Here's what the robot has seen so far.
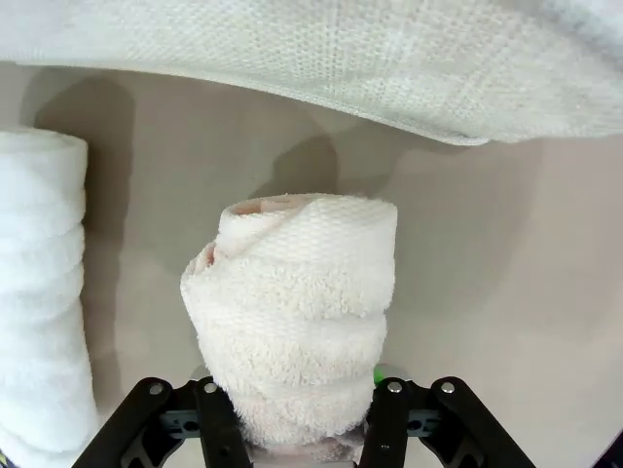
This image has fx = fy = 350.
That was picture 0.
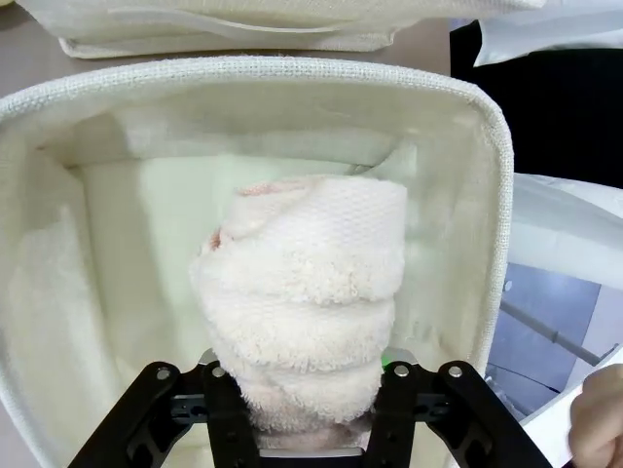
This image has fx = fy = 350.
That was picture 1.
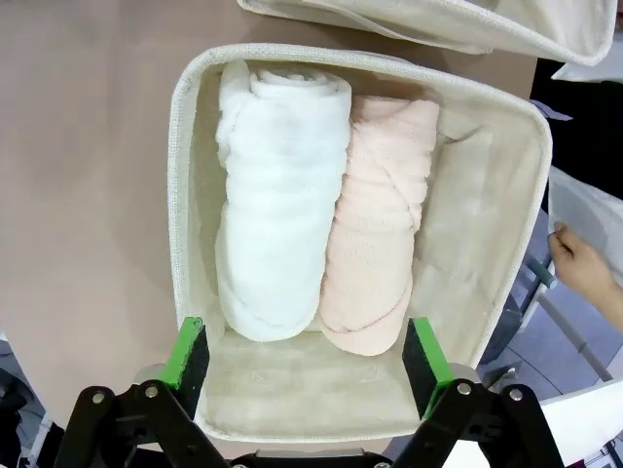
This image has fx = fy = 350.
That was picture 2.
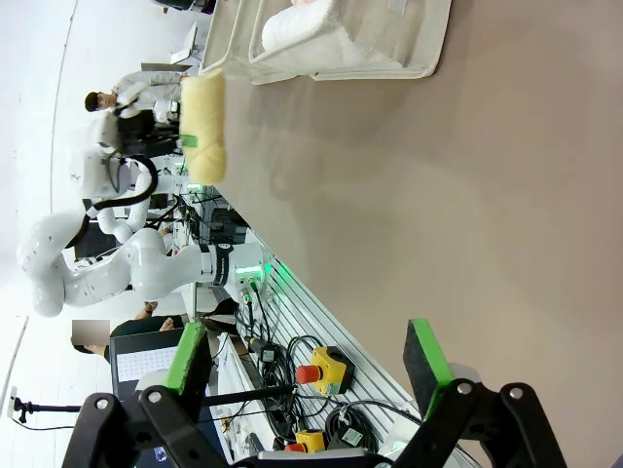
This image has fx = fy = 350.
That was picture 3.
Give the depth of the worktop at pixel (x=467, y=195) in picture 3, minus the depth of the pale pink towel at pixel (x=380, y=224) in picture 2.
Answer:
6.6 cm
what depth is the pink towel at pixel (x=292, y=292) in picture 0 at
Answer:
roughly 9.1 cm
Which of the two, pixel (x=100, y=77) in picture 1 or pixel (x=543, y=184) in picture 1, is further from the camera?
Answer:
pixel (x=543, y=184) in picture 1
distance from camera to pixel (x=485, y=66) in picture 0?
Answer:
roughly 6.0 cm
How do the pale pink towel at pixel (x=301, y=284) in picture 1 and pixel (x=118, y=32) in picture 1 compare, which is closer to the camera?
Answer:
the pale pink towel at pixel (x=301, y=284) in picture 1
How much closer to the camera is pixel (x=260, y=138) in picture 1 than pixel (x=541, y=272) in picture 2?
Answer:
115.3 cm
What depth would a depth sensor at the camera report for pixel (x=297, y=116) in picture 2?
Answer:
roughly 17.0 cm
